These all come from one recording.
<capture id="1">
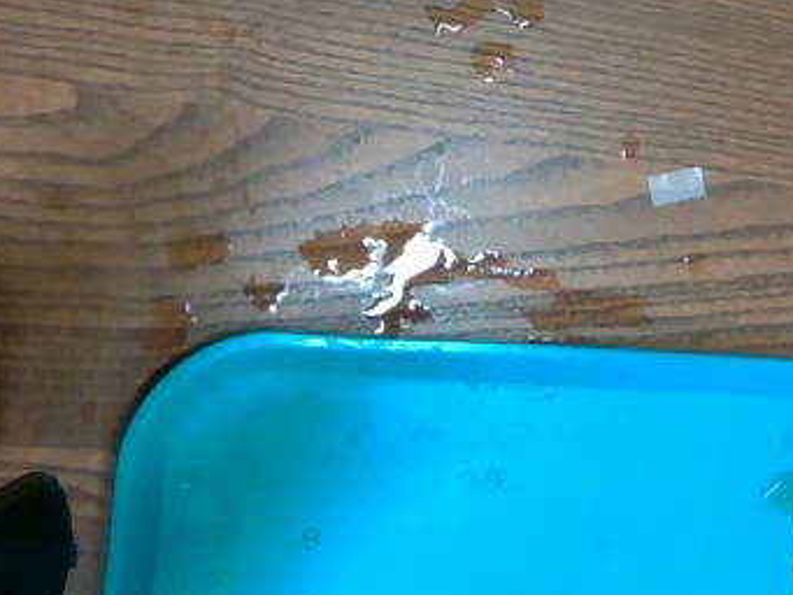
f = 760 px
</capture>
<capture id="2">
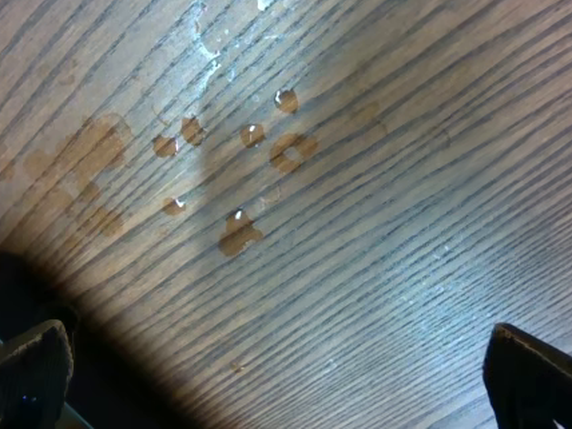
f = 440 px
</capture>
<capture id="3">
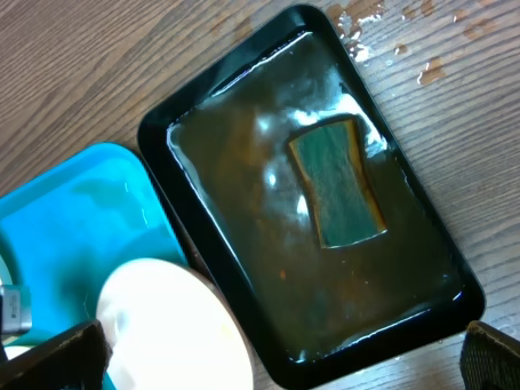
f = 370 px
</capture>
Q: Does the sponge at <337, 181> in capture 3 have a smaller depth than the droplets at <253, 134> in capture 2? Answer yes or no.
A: No
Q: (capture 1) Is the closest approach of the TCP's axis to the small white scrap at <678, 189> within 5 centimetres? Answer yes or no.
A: No
